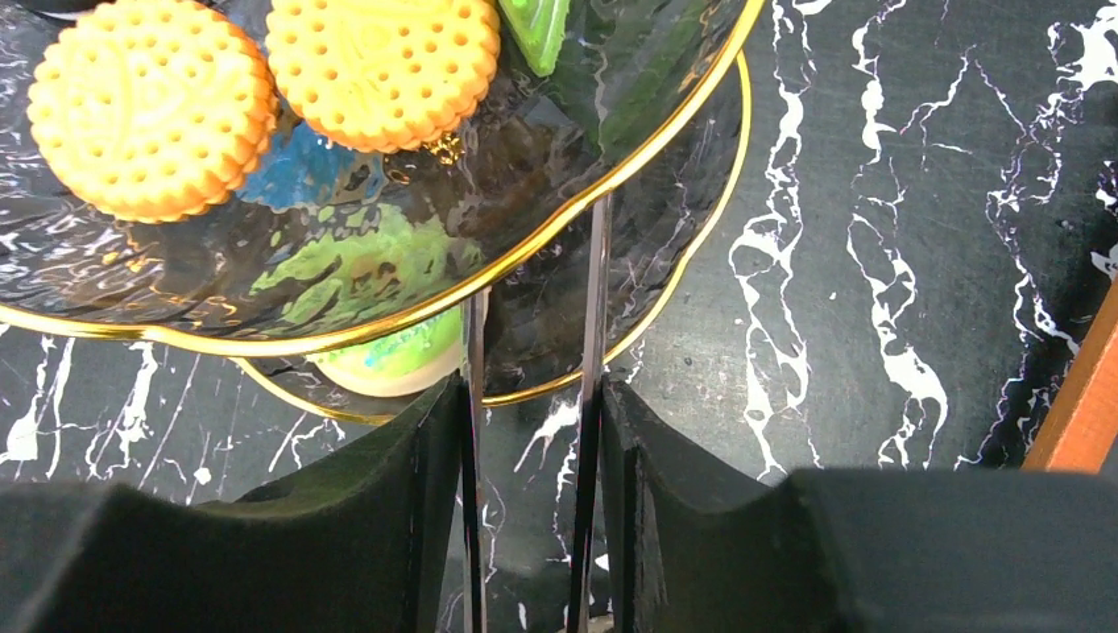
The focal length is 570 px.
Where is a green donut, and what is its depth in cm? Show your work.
Pixel: (388, 358)
Endpoints: (335, 383), (462, 339)
Span in the image = sqrt((462 - 335)^2 + (383 - 339)^2) = 134 px
Physical span ≈ 4.7 cm
Distance from the camera = focal length * physical span / span in the image = 570 * 4.7 / 134 = 20.0 cm
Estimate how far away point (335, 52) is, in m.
0.11
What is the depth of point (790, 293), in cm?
22.9
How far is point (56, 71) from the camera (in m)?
0.11
